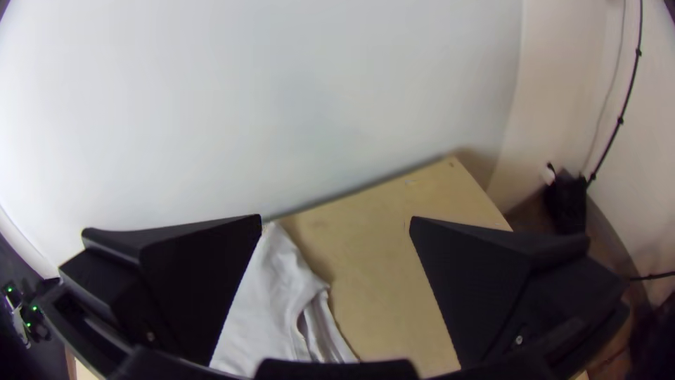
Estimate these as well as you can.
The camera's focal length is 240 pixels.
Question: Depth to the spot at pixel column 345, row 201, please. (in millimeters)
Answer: Depth: 449 mm.

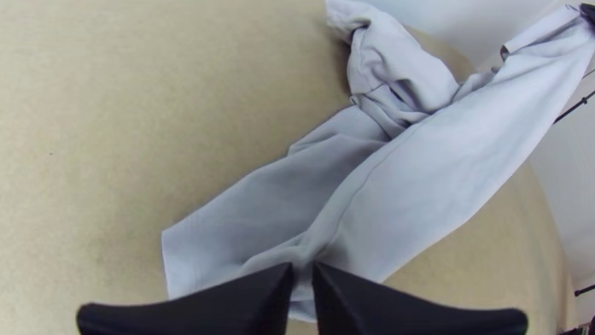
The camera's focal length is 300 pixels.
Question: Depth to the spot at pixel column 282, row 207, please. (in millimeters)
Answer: Depth: 179 mm.

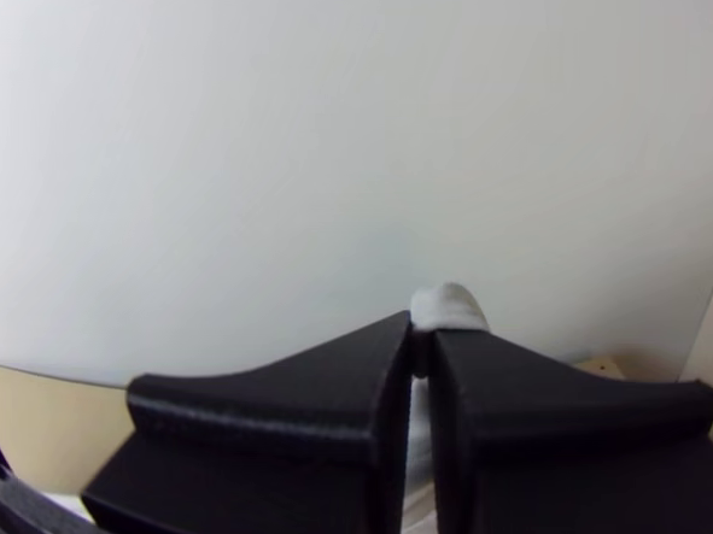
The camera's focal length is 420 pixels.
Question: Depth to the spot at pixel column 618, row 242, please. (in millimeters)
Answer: Depth: 464 mm.

